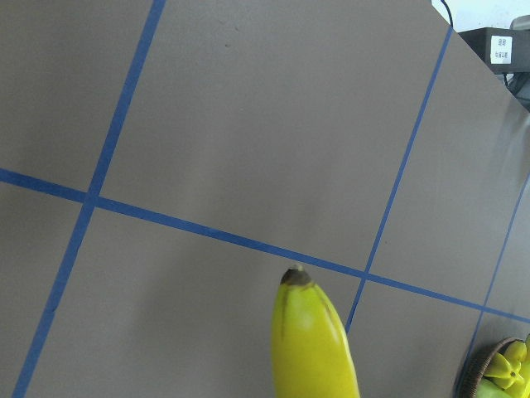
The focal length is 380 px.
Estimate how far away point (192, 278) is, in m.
0.41
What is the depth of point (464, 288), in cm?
73.6
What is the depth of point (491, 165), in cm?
71.6
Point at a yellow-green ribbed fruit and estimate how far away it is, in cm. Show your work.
Pixel: (311, 358)
Edges: (272, 332), (344, 332)
Apparent size = 344 - 272 = 72 px
Real size ≈ 3.0 cm
Distance from the camera = focal length * real size / apparent size = 380 * 3.0 / 72 = 15.8 cm
